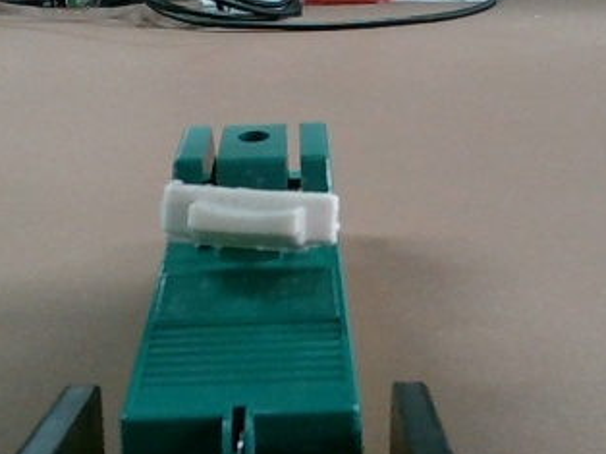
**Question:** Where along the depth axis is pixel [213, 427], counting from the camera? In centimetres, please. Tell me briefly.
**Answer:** Pixel [213, 427] has a depth from the camera of 13.6 cm.

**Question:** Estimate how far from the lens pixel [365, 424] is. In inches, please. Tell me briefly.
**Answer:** In camera coordinates, pixel [365, 424] has a depth of 6.8 in.

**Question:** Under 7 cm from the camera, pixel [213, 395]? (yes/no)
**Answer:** no

